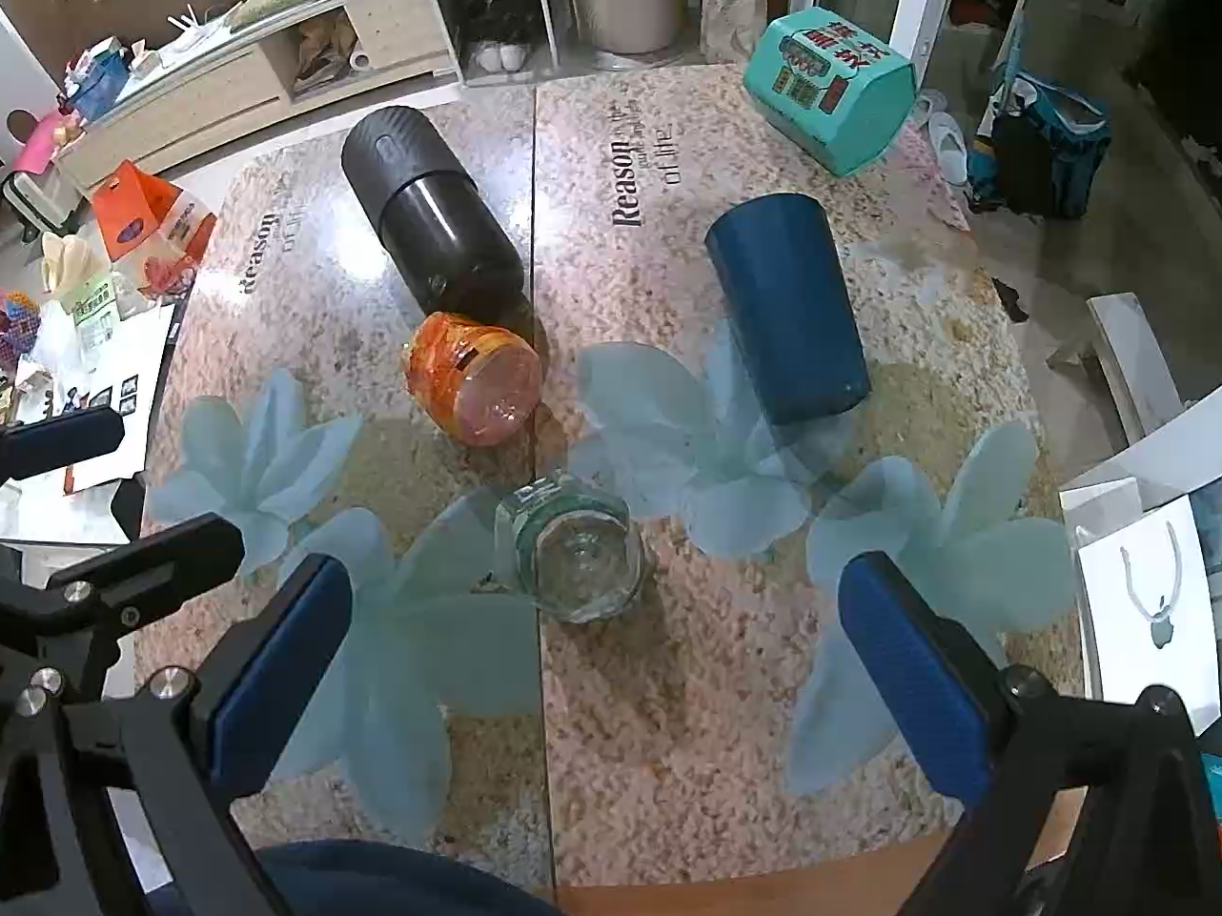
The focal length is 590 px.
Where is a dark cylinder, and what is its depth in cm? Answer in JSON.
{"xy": [457, 261], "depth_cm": 32.8}
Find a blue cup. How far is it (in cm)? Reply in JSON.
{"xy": [769, 248], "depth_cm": 30.1}
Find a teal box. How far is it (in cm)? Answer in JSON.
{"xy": [822, 80], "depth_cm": 33.3}
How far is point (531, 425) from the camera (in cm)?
34.9
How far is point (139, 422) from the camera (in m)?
0.714
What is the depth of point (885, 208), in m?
0.385
